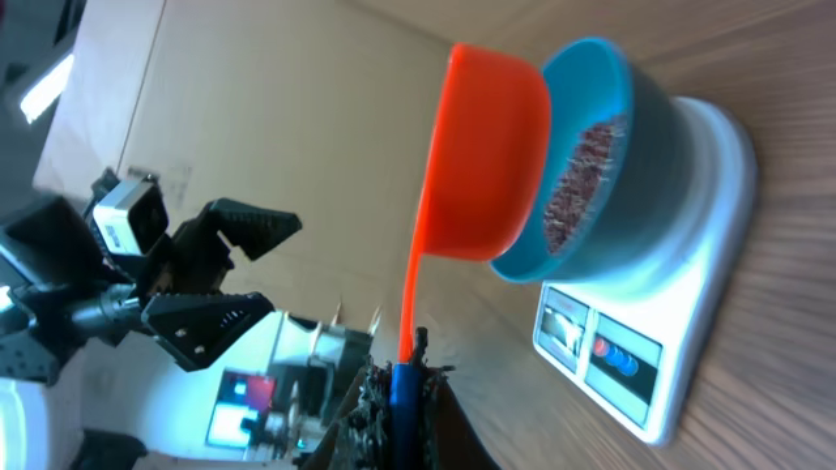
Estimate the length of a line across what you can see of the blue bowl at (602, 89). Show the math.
Actual size ≈ 12.4 cm
Edges: (573, 279), (631, 65)
Apparent size = √((631 − 573)² + (279 − 65)²) = 222 px
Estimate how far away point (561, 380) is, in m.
0.37
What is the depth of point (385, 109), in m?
1.02
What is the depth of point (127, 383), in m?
3.26
